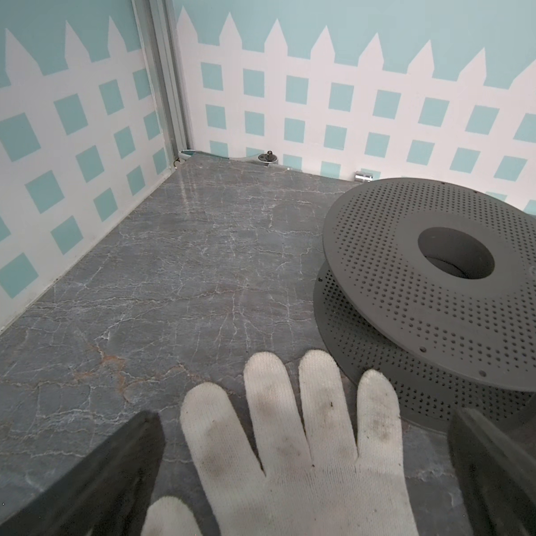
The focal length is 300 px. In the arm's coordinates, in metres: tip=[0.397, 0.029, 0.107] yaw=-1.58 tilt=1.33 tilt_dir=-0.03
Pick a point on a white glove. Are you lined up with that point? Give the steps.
White glove: pixel (313, 483)
Where the gripper would land if lowered straight down: (288, 506)
Gap right in the picture ≈ 0.013 m
Gap up in the picture ≈ 0.010 m
Picture right, in the arm's axes = (cos(yaw), sin(yaw)) = (cos(-1.58), sin(-1.58)) = (-0.009, -1.000)
Picture up, in the arm's axes = (-sin(yaw), cos(yaw)) = (1.000, -0.009)
Move = gap right * picture right + gap up * picture up = 0.013 * (-0.009, -1.000) + 0.010 * (1.000, -0.009) = (0.010, -0.013) m
Target = tip + move = (0.397, 0.029) + (0.010, -0.013) = (0.407, 0.016) m
Distance to move = sqrt(0.010^2 + (-0.013)^2) = 0.016 m
Lined up (within 0.02 m)? 0.016 < 0.02, so yes
